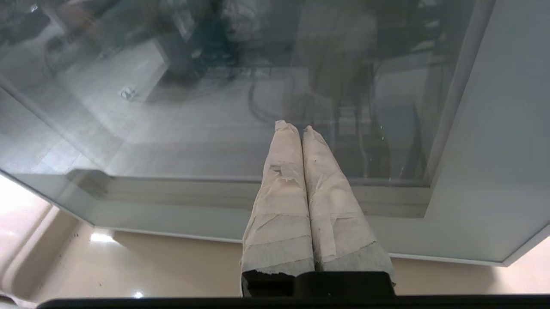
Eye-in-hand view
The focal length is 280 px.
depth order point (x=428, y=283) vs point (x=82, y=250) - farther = point (x=82, y=250)
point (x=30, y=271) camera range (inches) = 11.3
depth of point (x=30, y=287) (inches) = 10.8
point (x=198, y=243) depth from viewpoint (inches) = 10.2
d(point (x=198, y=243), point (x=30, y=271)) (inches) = 7.4
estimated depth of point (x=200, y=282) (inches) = 9.3
